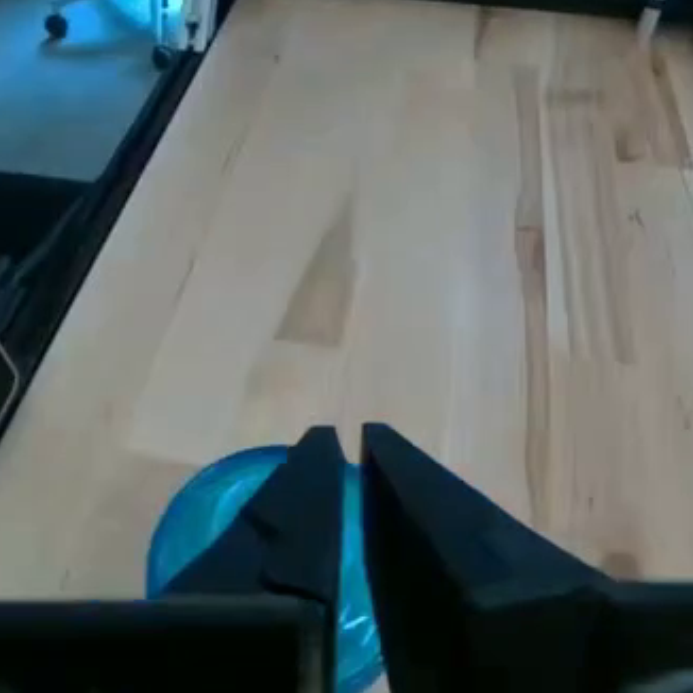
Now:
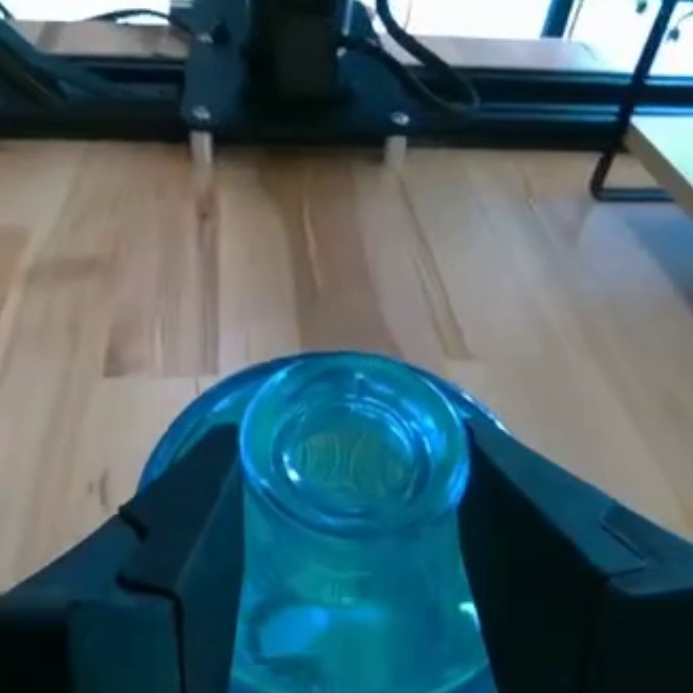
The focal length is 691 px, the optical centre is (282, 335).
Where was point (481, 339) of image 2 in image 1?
out of view
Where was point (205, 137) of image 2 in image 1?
[655, 14]
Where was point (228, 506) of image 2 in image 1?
on the gripper
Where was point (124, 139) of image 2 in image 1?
[581, 11]
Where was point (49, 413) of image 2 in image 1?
[591, 175]
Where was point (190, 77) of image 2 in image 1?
out of view
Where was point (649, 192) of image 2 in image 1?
out of view
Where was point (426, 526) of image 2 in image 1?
moved
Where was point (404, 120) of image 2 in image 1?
out of view
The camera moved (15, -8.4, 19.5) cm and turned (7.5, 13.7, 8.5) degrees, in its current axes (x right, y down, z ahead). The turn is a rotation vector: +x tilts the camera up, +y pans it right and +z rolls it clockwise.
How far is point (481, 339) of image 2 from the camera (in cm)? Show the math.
Match in image 1: out of view, so can't triangulate
Depth by eye ~ 28.4 cm
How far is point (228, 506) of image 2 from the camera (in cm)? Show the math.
Match in image 1: it moves with the camera, so can't triangulate
Depth by eye ~ 8.3 cm
